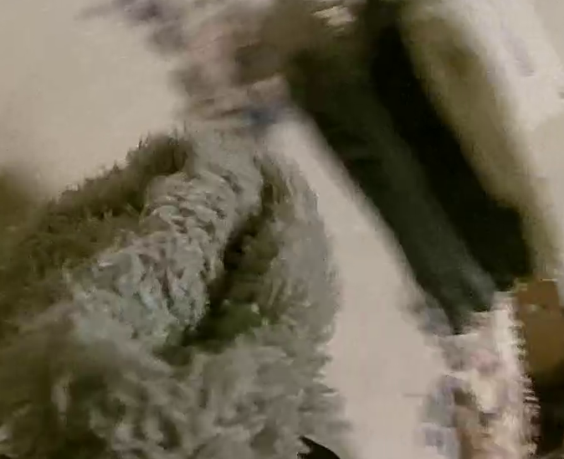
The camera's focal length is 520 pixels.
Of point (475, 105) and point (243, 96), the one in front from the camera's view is point (243, 96).
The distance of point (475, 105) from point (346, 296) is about 21.1 cm.
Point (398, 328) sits 45.1 cm from the camera.
